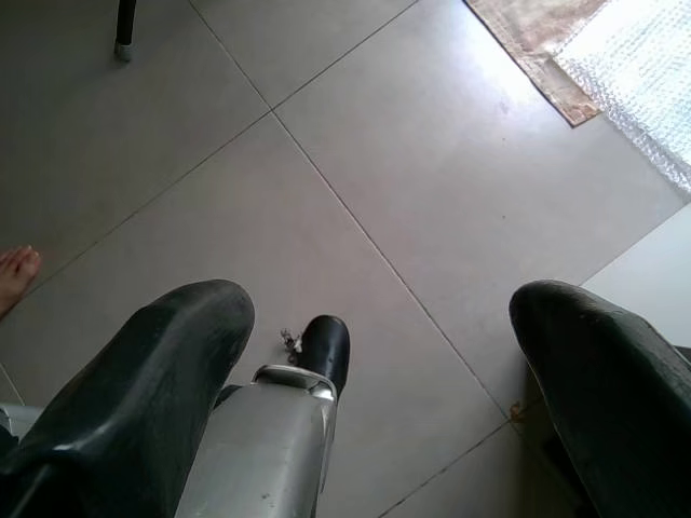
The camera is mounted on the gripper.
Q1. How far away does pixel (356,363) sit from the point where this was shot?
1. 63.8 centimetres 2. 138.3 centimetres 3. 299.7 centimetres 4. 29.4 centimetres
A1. 1. 63.8 centimetres

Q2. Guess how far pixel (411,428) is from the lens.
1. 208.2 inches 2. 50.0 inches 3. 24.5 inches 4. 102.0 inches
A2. 3. 24.5 inches

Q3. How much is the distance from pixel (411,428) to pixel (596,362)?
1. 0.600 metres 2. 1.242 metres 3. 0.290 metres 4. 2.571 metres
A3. 1. 0.600 metres

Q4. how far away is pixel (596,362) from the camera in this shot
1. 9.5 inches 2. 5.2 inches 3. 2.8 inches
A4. 3. 2.8 inches

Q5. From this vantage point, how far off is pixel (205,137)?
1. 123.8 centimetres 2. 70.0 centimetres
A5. 2. 70.0 centimetres

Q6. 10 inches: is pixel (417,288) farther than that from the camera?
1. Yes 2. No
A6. 1. Yes

